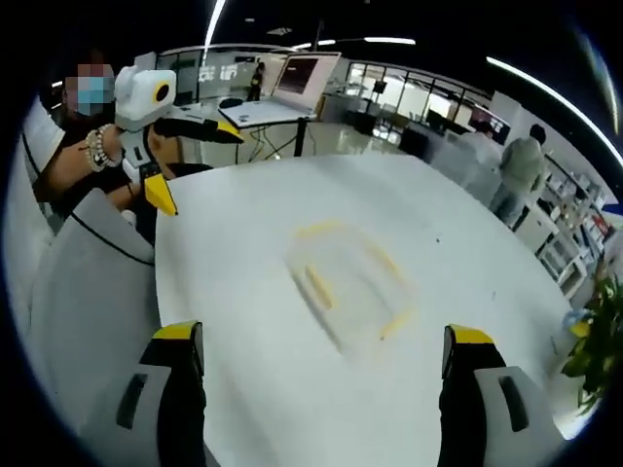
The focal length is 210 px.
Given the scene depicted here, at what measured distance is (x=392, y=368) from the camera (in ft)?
0.753

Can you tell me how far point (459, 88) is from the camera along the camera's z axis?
2.936 metres

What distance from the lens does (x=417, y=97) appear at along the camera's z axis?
12.051ft

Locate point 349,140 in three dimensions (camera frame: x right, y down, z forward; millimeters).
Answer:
(575, -1847, 3605)

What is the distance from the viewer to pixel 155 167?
0.517 feet

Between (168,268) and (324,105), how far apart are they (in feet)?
16.798

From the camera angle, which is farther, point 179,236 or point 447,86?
point 447,86

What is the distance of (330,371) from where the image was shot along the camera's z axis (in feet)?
0.720

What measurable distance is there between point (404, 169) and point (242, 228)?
73.0cm

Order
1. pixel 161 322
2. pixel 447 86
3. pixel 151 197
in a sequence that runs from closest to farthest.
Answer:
pixel 151 197 → pixel 161 322 → pixel 447 86

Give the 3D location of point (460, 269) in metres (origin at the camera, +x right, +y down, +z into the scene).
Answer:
(0.337, 0.076, 0.405)

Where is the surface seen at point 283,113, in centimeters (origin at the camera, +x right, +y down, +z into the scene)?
(-11.9, -41.0, 58.7)

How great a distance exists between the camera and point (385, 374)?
22.2cm

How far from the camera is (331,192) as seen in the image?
1.755 ft

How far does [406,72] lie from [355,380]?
5.890 m

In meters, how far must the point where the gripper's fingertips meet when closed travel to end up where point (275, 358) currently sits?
0.149

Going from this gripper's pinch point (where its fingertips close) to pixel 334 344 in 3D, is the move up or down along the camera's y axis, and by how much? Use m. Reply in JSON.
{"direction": "down", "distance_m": 0.088}

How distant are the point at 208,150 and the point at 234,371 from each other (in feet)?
7.486

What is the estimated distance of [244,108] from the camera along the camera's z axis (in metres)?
0.610

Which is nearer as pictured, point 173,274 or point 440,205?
point 173,274

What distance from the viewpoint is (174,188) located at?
0.440 m

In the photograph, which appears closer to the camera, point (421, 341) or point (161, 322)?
point (161, 322)

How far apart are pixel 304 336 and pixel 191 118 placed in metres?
0.341

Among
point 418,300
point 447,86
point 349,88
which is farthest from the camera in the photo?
point 349,88

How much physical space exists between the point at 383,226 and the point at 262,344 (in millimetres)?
361

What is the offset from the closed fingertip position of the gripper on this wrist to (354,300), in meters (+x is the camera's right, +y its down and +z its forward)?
(0.043, 0.042, 0.179)

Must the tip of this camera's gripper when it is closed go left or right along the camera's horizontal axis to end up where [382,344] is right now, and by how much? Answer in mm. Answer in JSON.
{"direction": "right", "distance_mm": 77}
